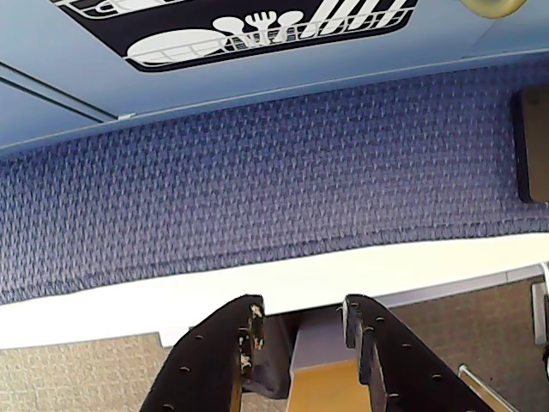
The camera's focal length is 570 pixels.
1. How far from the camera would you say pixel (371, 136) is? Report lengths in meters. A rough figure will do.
0.32 meters.
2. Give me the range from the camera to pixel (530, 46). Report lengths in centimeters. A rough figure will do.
30 centimeters.
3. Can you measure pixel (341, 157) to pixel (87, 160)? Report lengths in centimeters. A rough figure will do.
15 centimeters.
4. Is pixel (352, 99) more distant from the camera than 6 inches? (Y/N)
Y.
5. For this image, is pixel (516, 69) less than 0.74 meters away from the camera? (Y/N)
Y.
